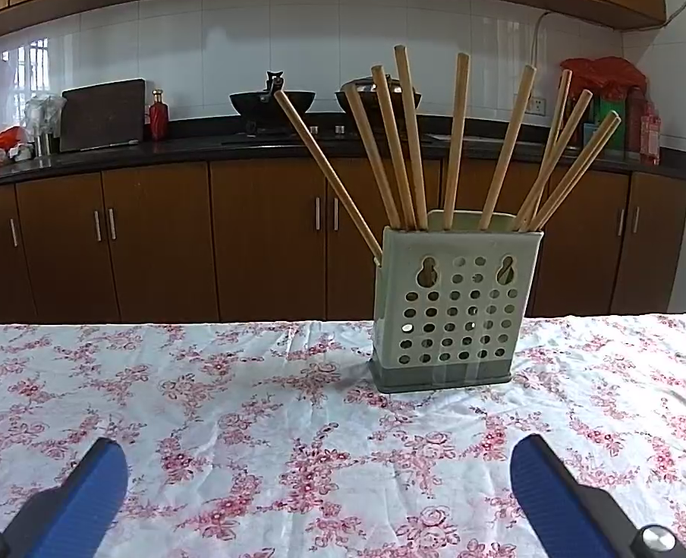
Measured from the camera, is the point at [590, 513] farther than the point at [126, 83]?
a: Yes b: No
b: No

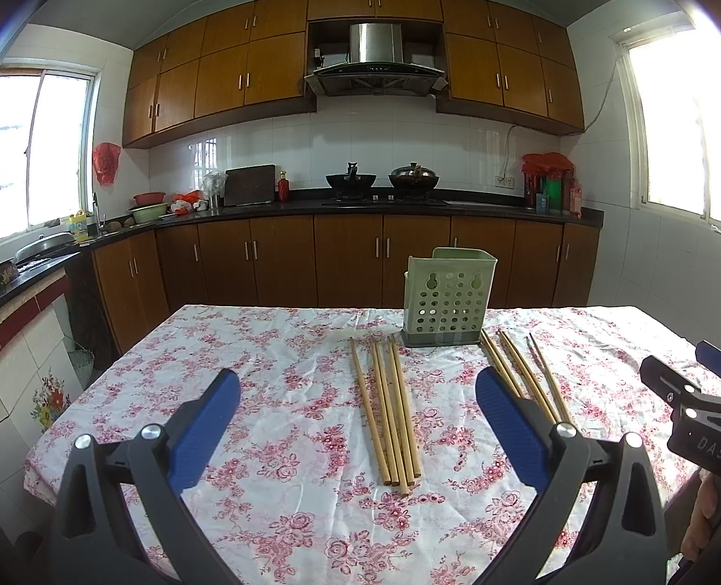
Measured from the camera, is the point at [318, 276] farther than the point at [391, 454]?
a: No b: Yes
b: Yes

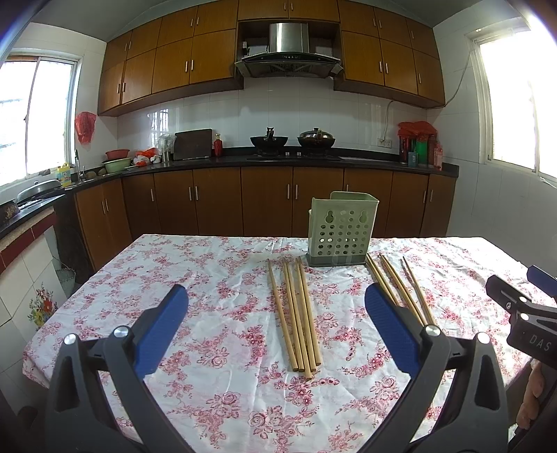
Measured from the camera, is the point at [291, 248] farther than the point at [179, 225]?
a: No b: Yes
a: No

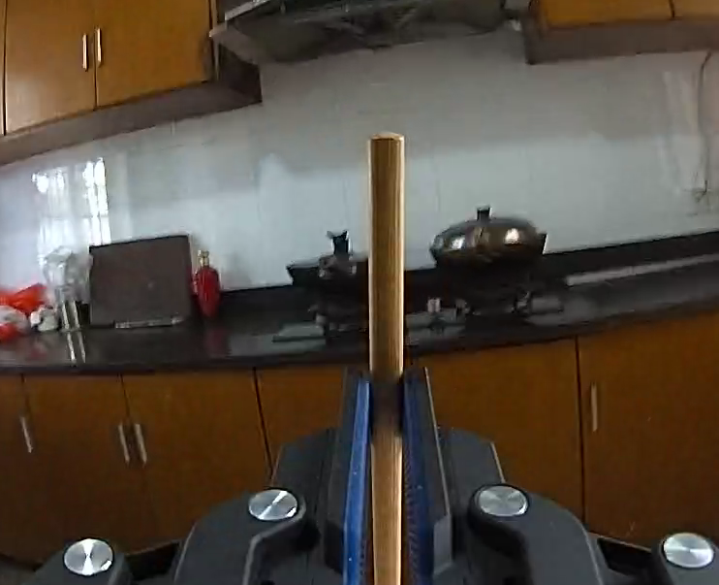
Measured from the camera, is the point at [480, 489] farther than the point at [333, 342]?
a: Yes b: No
b: No

